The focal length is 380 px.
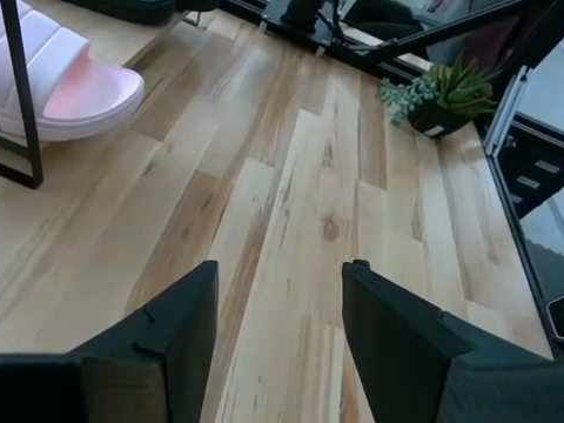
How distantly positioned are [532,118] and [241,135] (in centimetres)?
64.7

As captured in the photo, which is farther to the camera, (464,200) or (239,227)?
(464,200)

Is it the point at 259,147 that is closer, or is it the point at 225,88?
the point at 259,147

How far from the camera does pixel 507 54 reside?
0.66m

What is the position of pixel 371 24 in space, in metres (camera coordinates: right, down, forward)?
(0.155, -0.326, 0.676)

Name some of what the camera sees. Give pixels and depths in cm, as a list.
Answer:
- shelved pink slide (2,71): 24.9 cm

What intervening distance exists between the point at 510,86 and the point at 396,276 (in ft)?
1.54

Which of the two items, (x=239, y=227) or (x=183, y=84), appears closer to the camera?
(x=239, y=227)

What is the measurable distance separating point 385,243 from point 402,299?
36.2 centimetres

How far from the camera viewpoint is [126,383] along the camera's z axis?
0.159ft

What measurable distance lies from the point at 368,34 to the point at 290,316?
0.58 meters

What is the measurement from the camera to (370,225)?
44.2cm

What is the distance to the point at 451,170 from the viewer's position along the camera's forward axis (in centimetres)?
59.0

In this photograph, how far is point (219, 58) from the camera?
561mm

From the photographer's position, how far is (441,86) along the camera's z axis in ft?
1.89

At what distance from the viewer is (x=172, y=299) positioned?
80 mm

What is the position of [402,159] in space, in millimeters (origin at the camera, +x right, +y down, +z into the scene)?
(170, -75, 559)

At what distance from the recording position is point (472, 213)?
53.5 centimetres
